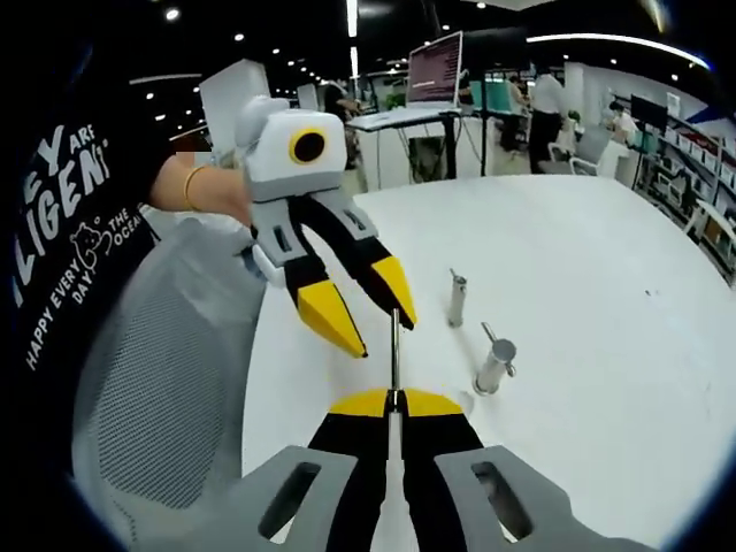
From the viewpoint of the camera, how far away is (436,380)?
0.680 ft

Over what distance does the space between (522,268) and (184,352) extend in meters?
0.43

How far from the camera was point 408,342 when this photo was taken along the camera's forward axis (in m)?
0.24

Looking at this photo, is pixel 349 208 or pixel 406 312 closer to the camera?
pixel 406 312

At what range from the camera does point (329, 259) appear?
0.37 meters

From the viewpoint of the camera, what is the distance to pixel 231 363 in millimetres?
248

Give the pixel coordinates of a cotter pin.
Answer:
[393, 346]

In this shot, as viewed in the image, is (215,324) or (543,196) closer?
(215,324)

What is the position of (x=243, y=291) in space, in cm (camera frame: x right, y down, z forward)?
(-20.4, 1.6, 31.3)

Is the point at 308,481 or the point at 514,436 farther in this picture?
the point at 514,436

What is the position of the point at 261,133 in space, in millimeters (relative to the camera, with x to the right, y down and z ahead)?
(-79, -96, 123)

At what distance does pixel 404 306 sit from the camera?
0.14 meters

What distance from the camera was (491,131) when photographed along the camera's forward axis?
5.504 feet

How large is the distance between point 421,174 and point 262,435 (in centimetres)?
233.4

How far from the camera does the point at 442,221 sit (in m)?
0.41

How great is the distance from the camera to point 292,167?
144 mm

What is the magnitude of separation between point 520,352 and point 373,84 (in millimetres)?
5291

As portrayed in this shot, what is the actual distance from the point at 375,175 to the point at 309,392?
76.02 inches
